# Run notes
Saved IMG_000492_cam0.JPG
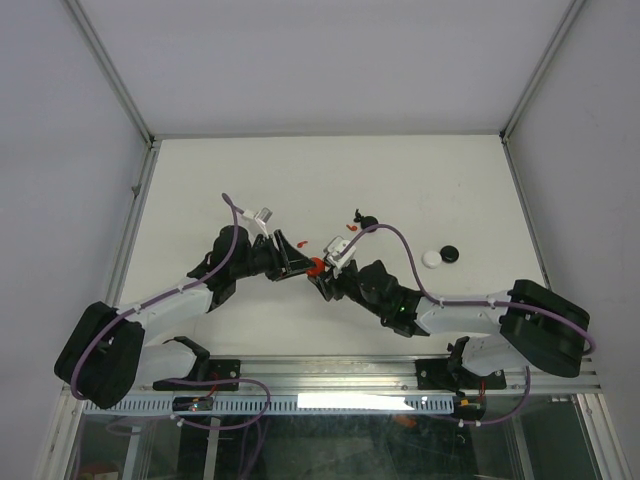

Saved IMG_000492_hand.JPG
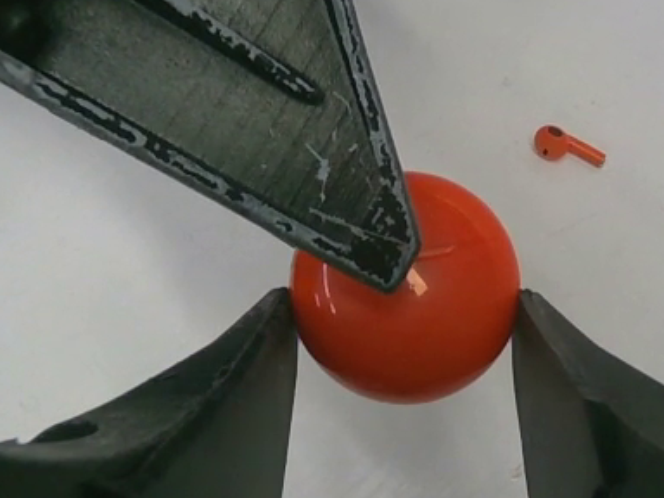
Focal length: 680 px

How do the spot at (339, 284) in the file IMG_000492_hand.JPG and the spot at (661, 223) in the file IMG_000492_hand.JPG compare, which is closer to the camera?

spot at (339, 284) in the file IMG_000492_hand.JPG

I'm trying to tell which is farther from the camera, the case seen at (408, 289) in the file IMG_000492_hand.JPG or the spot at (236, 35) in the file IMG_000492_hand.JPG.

case seen at (408, 289) in the file IMG_000492_hand.JPG

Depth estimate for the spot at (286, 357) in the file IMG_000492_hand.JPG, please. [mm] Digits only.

132

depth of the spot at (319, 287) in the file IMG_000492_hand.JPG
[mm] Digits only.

138

